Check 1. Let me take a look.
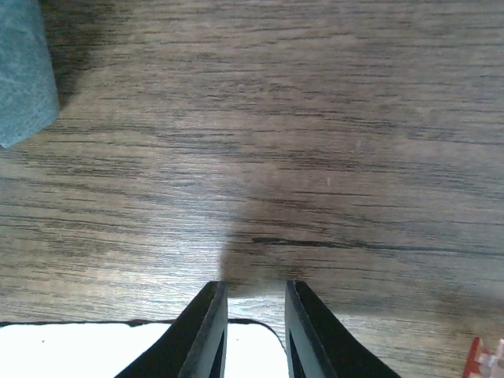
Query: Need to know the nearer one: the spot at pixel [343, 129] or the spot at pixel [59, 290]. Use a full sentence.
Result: Of the spot at pixel [59, 290] and the spot at pixel [343, 129], the one nearer the lens is the spot at pixel [343, 129].
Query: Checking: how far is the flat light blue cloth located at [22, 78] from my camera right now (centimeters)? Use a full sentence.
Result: Relative to the camera, the flat light blue cloth located at [22, 78] sits at a depth of 6.1 cm.
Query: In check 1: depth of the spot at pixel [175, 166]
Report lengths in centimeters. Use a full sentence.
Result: The spot at pixel [175, 166] sits 9.0 cm from the camera.
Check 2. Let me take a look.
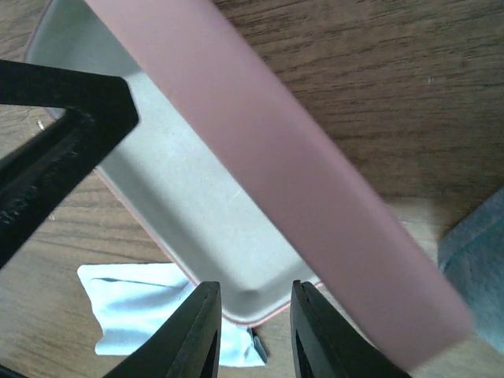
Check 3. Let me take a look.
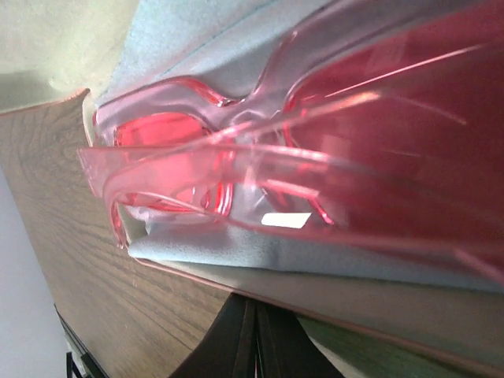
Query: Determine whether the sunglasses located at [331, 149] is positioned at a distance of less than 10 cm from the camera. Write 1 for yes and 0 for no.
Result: 1
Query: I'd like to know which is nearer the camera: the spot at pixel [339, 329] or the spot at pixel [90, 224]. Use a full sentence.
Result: Looking at the spot at pixel [339, 329] and the spot at pixel [90, 224], the camera sits closer to the spot at pixel [339, 329].
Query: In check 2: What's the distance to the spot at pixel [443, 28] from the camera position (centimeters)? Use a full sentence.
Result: The spot at pixel [443, 28] lies at roughly 9.3 cm from the camera.
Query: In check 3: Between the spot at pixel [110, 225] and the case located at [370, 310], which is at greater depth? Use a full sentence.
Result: Of the spot at pixel [110, 225] and the case located at [370, 310], the one farther from the camera is the spot at pixel [110, 225].
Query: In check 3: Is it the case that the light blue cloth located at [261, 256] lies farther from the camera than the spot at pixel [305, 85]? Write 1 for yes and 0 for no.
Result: 1
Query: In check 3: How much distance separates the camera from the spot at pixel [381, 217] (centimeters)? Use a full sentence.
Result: Looking through the camera, the spot at pixel [381, 217] is about 6.5 cm away.
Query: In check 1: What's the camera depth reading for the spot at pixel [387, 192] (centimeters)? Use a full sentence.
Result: The estimated depth of the spot at pixel [387, 192] from the camera is 8.2 cm.
